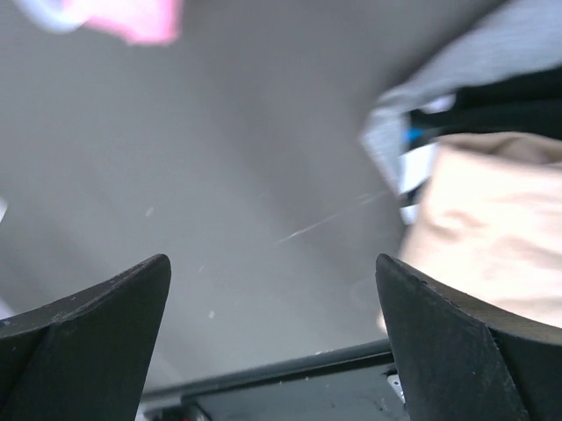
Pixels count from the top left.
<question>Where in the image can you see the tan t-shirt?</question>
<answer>(x=492, y=220)</answer>
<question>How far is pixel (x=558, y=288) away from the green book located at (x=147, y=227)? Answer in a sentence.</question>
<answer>I can't see the green book here.</answer>
